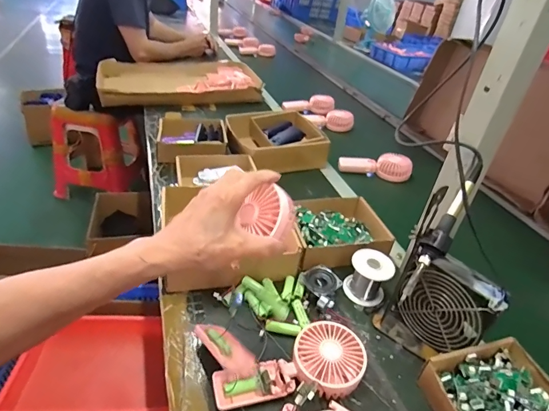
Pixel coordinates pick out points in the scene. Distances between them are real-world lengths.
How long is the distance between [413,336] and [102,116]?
4.957 ft

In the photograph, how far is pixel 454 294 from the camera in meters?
0.479

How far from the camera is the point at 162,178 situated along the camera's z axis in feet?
2.637

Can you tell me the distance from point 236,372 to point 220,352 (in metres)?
0.030

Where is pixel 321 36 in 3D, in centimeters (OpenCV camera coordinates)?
(26.7, -96.6, 213.5)

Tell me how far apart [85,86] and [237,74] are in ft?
2.145

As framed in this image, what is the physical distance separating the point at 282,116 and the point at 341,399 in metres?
0.727

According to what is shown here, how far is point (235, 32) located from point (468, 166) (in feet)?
5.994

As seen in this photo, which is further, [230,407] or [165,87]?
[165,87]

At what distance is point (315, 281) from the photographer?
57.9 cm

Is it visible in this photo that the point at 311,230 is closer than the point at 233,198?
No

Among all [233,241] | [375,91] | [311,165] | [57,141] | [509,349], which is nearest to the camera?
[233,241]

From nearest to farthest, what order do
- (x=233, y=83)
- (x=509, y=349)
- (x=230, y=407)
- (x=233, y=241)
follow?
(x=233, y=241)
(x=230, y=407)
(x=509, y=349)
(x=233, y=83)

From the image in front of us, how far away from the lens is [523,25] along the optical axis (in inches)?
16.16

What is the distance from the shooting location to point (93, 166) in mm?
1910

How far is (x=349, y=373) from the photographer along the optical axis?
44.0cm

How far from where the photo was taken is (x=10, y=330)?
0.923 feet

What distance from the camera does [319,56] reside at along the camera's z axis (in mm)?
2187

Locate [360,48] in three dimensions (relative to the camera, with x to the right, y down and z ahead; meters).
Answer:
(0.478, -0.871, 2.072)

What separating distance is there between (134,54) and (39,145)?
37.97 inches

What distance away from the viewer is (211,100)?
3.778 feet

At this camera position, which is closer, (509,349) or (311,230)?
(509,349)

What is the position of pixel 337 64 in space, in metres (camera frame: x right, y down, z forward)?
(0.366, -0.827, 2.182)
